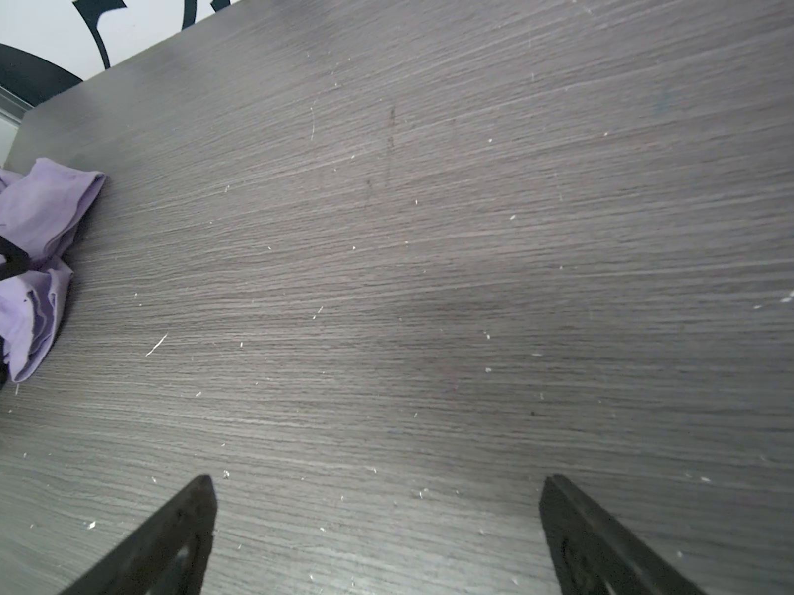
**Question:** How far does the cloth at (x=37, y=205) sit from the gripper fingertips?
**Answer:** about 43.6 cm

